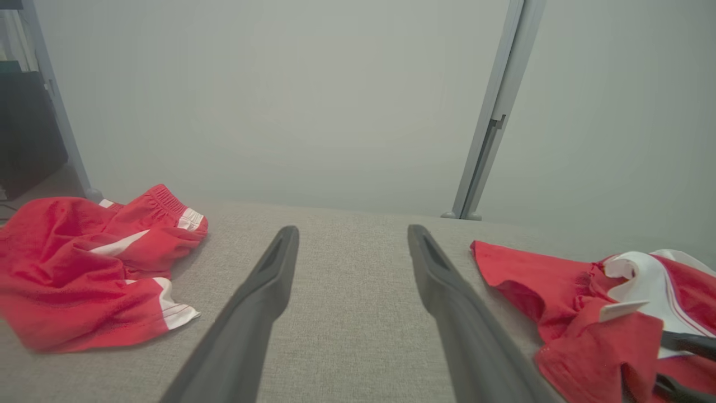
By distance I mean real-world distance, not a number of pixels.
> how far the spot at pixel 579,130 from the spot at pixel 624,255
Tell me briefly.
About 55.2 cm.
> I want the depth gap: how far behind the spot at pixel 217,232 is the spot at pixel 579,130? Tell me briefly.
29.8 cm farther.
> Tell me how far into the scene the spot at pixel 415,329 sits, measured from the camera. Tell me briefly.
Its depth is about 22.9 cm.
> Tell me the distance from the camera to the spot at pixel 409,120. Tell me briefly.
Maybe 62.9 cm.
> the depth at the spot at pixel 624,255? Tell me briefly.
23.5 cm.
> what is distance of the spot at pixel 95,26 to the camera
Tell me briefly.
52.5 cm from the camera.
> Tell me how far into the scene the spot at pixel 166,79 sits, measured from the camera. Tell me briefly.
About 57.9 cm.
